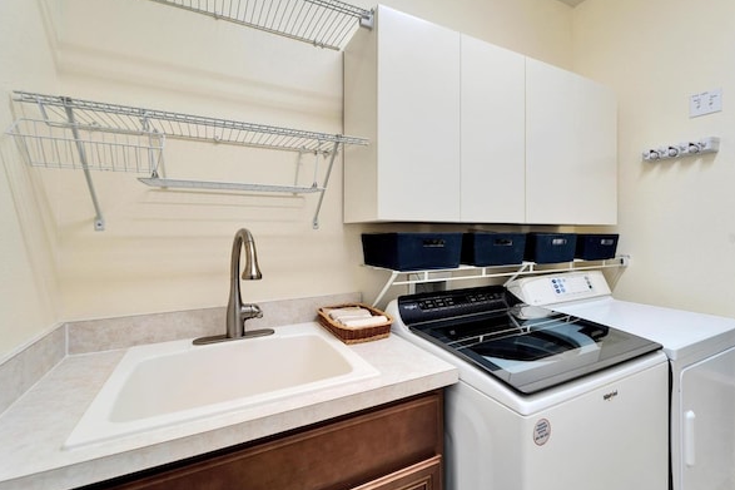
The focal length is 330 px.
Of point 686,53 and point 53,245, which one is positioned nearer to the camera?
point 53,245

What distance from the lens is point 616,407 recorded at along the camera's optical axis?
1.03m

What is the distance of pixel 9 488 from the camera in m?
0.59

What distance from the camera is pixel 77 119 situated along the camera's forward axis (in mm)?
1126

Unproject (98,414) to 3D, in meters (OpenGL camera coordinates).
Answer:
(-0.62, -0.39, -0.77)

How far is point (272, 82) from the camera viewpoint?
1394 millimetres

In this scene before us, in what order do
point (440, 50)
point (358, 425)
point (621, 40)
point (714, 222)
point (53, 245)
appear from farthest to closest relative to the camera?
point (621, 40), point (714, 222), point (440, 50), point (53, 245), point (358, 425)

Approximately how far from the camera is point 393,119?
125 centimetres

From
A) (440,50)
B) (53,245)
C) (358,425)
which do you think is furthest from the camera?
(440,50)

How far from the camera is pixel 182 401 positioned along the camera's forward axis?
1.13 metres

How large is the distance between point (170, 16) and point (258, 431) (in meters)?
1.46

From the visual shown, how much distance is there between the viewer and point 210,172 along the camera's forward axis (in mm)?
1297

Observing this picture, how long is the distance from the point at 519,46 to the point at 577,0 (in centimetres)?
69

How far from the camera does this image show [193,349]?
117cm

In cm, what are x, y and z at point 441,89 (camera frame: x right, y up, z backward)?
(31, 65, -134)

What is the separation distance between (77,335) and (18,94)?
0.75m

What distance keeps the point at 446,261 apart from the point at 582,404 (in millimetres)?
669

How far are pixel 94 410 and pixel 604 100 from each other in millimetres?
2601

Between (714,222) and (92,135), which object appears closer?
(92,135)

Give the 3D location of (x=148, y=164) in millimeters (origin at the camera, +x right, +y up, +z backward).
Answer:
(-804, 296, -1211)

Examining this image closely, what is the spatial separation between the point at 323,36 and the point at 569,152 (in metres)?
1.38

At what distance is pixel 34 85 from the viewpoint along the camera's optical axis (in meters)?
0.96

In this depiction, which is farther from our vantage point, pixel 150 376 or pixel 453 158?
pixel 453 158
